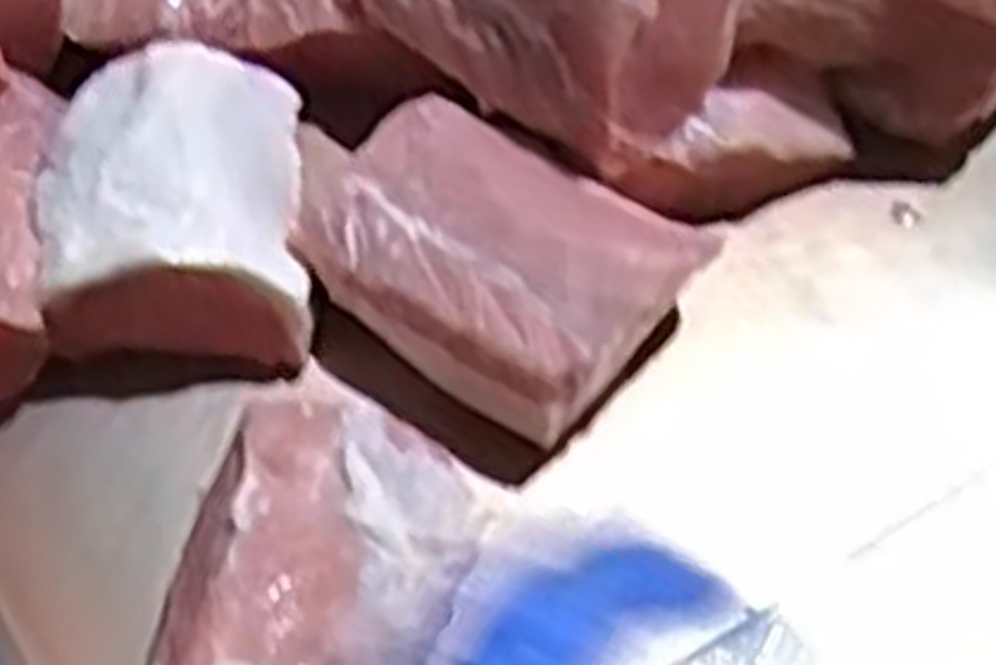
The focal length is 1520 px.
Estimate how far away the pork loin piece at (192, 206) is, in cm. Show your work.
Edges: (173, 43), (173, 355)
Physical size ≈ 14.5 cm
Size in pixels = 355 − 43 = 312 px
Distance from the camera = focal length × physical size / size in pixels = 1520 × 14.5 / 312 = 70.6 cm
